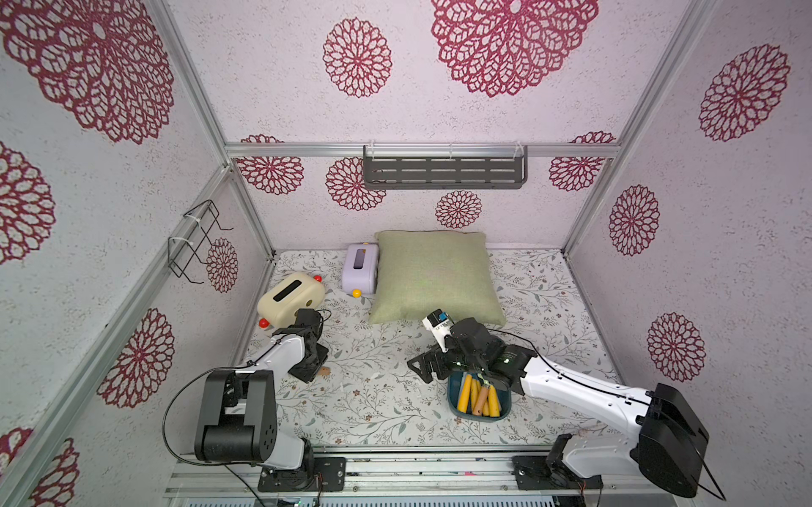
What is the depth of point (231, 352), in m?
1.021
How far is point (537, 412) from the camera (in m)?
0.852
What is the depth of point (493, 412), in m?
0.810
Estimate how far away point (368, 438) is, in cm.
81.1
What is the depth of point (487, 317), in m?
0.962
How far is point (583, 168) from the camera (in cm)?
103.6
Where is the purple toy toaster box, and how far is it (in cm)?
(361, 263), 106.1 cm
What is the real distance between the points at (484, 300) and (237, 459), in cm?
73.8
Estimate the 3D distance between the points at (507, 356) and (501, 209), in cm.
71.7
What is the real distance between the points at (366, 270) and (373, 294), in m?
0.085
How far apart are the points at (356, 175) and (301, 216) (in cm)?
27.4
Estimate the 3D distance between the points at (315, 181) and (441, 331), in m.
0.678
